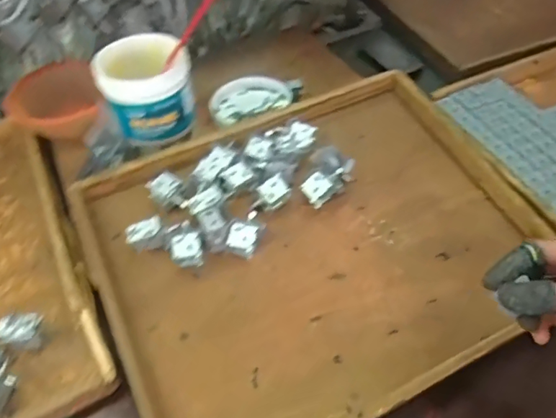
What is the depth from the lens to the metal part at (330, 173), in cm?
61.4
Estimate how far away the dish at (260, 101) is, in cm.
76.8
